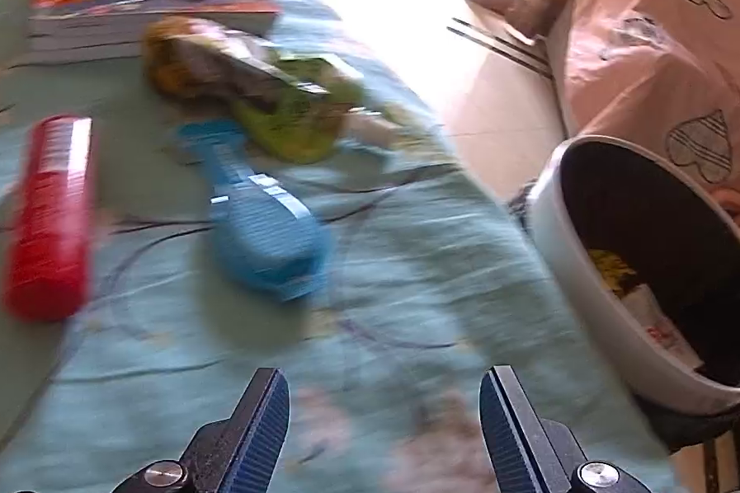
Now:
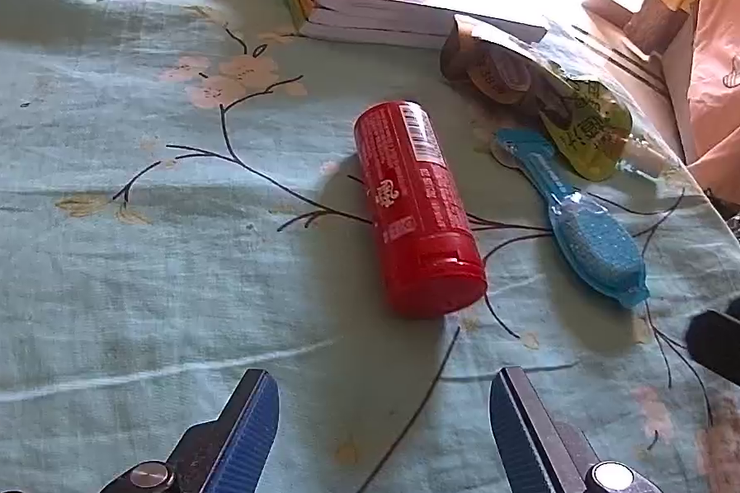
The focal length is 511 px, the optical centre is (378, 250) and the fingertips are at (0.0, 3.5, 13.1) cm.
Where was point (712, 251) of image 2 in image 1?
[454, 225]
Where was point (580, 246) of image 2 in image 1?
[232, 236]
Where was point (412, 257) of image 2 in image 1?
[16, 265]
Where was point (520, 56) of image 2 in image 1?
[213, 47]
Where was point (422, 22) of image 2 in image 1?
[136, 31]
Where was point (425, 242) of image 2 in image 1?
[22, 250]
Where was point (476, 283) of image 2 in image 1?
[65, 285]
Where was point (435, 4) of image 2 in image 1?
[153, 10]
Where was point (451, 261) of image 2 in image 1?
[38, 266]
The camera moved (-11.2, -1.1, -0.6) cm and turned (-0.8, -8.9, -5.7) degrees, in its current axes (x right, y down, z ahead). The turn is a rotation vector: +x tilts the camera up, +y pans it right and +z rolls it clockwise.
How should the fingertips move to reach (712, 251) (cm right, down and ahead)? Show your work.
Same point in image 1: (454, 225)
Lens distortion: too large to triangulate
Depth by eye ~ 24.4 cm
Right of the camera ~ 18.9 cm
Down from the camera ~ 0.1 cm
From the fingertips = (right, down, depth) - fingertips = (18.9, 0.1, 24.4) - (0.0, 3.5, 13.1) = (18.9, -3.4, 11.3) cm
Is that point where the fingertips would close? no
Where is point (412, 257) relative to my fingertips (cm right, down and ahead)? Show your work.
Same point in image 1: (16, 265)
Lens distortion: too large to triangulate
Depth by eye ~ 16.6 cm
Right of the camera = (x - centre x) * depth / focal length = (412 - 378) * 16.6 / 511 = 1.1 cm
Down from the camera = (y - centre y) * depth / focal length = (257 - 250) * 16.6 / 511 = 0.2 cm
From the fingertips = (right, down, depth) - fingertips = (1.1, 0.2, 16.6) - (0.0, 3.5, 13.1) = (1.1, -3.3, 3.5) cm
Is that point where the fingertips would close? no
